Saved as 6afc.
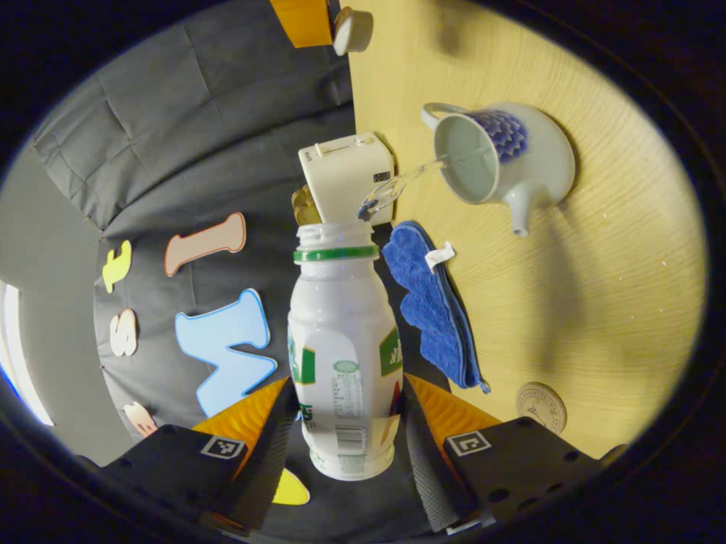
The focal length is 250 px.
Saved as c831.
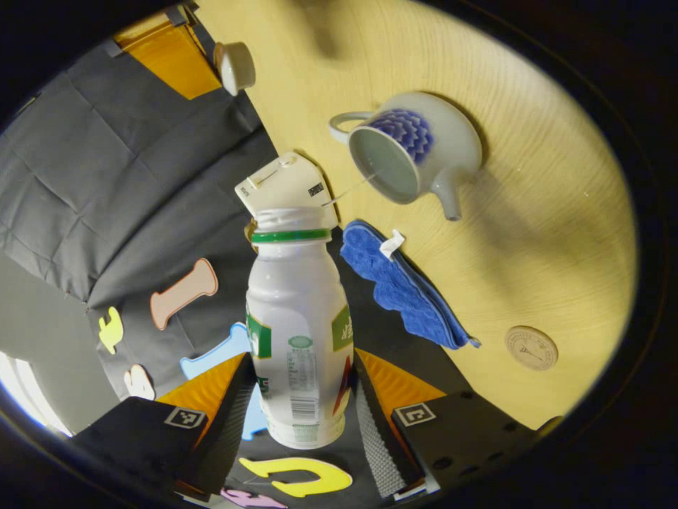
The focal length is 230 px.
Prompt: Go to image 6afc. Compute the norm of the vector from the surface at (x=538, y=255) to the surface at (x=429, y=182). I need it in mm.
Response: 210 mm

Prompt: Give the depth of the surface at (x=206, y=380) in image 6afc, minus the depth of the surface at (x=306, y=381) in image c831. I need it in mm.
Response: 398 mm

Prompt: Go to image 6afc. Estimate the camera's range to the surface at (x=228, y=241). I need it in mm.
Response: 600 mm

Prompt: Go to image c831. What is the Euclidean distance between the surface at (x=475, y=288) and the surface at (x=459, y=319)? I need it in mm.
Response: 130 mm

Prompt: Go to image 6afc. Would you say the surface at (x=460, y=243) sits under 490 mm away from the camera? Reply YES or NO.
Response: YES

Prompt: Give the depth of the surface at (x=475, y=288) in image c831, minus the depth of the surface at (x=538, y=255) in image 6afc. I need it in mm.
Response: 91 mm

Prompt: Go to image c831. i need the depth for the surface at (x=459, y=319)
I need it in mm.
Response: 360 mm

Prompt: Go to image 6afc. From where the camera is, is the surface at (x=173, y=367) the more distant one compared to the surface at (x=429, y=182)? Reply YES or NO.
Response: YES

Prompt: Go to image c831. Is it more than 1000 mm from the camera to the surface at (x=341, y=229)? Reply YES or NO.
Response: NO

